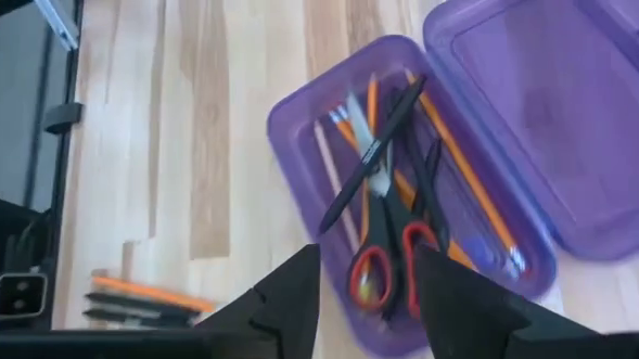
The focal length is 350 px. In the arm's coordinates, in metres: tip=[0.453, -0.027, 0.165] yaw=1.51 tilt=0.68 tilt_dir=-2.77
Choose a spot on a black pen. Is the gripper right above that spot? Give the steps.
Black pen: pixel (373, 151)
Where the gripper would land: (420, 273)
Gap right in the image: about -0.027 m
Gap up in the image: about 0.091 m
Image right, in the arm's axes = (cos(yaw), sin(yaw)) = (cos(1.51), sin(1.51)) = (0.061, 0.998)
Image up, in the arm's axes = (-sin(yaw), cos(yaw)) = (-0.998, 0.061)
Move = gap right * image right + gap up * image up = -0.027 * (0.061, 0.998) + 0.091 * (-0.998, 0.061) = (-0.092, -0.021) m
Target = tip + move = (0.453, -0.027) + (-0.092, -0.021) = (0.361, -0.048) m
Distance to move = sqrt((-0.092)^2 + (-0.021)^2) = 0.094 m
Lined up (within 0.02 m)? 0.094 >= 0.02, so no
